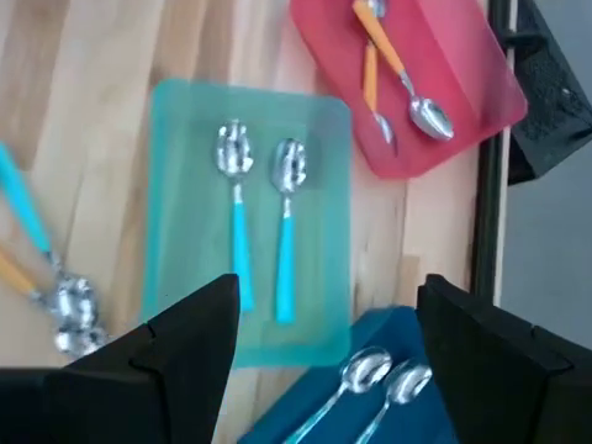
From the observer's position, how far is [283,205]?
0.433m

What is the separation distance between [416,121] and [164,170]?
0.293 metres

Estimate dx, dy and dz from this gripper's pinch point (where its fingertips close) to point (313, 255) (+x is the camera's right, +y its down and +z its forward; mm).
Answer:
(10, 18, 327)

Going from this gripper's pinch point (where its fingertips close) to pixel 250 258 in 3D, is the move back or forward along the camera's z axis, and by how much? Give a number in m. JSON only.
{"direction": "forward", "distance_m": 0.309}

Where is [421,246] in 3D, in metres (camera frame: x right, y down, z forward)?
(0.147, 0.028, 0.472)

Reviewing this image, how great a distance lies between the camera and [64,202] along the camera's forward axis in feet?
1.242

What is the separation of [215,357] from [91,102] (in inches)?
15.40

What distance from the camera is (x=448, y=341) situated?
0.087m

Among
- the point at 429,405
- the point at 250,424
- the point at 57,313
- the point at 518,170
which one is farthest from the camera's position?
the point at 518,170

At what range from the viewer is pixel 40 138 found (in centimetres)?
37.9

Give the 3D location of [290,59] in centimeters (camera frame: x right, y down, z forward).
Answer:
(-0.6, -18.4, 45.5)

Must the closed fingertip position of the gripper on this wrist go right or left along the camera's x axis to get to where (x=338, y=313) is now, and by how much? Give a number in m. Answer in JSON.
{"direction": "right", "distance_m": 0.033}

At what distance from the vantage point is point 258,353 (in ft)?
1.339

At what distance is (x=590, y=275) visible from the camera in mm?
1599

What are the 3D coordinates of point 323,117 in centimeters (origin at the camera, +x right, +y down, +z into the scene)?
(2.9, -10.8, 41.7)

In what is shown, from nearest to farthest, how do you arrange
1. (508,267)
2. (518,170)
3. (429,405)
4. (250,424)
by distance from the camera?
(250,424) < (429,405) < (518,170) < (508,267)

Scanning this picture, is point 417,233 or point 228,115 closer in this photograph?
point 228,115

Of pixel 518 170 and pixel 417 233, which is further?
pixel 518 170

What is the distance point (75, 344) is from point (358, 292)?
0.284 metres

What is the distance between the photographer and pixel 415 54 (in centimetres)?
49.7

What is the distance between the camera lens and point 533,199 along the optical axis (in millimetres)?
1575

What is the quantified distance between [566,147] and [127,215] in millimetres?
940

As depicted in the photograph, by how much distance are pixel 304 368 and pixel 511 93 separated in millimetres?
386

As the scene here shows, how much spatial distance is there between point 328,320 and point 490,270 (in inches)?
8.21

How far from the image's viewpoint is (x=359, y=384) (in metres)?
0.416

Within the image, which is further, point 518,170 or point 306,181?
point 518,170

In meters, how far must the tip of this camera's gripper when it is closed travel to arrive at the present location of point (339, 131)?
0.319
